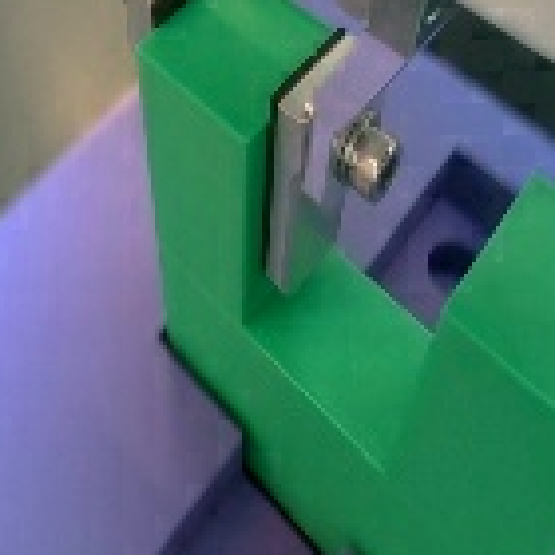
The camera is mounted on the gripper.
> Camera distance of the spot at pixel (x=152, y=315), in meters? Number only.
0.182
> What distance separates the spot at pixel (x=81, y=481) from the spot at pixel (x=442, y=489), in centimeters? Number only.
9.2
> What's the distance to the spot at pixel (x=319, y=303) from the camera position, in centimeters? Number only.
15.6
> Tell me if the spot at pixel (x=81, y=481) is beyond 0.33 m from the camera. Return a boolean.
false
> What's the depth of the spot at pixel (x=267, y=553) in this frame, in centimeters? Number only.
17.4
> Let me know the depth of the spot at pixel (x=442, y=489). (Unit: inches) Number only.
4.8
